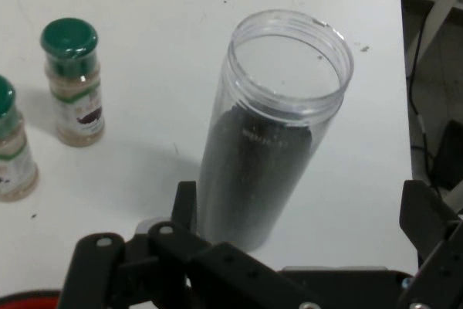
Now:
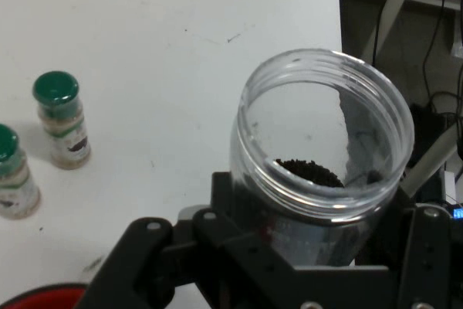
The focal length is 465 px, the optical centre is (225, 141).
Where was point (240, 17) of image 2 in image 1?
out of view
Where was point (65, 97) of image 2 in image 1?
[79, 50]
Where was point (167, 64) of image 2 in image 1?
[202, 37]
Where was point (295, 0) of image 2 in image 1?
out of view
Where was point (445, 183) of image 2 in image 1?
out of view
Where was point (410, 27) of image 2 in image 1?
[451, 40]
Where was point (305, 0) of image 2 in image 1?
out of view
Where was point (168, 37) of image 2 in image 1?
[205, 7]
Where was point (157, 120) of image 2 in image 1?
[187, 99]
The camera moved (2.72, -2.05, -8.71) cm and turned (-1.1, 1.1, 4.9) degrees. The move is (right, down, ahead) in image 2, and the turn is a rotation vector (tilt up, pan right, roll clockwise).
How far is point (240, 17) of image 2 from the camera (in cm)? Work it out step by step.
Same point in image 1: out of view, so can't triangulate
Depth: about 61.9 cm
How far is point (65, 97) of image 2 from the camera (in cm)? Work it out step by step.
Same point in image 1: (79, 50)
Lens distortion: small
Corrected for the turn = (79, 50) rotated by (1.1, -1.1, -4.9) degrees = (61, 53)
Disparity in y = 53 - 97 = -44 px
Pixels from centre = 53 - 141 = -88 px
Depth = (focal length * move down - pixels from centre * move ahead) / disparity = (465 * (-2.05) - (-88) * (-8.71)) / (-44) = (-953.25 - 766.48) / (-44) = -1719.73 / (-44) = 39.1 cm
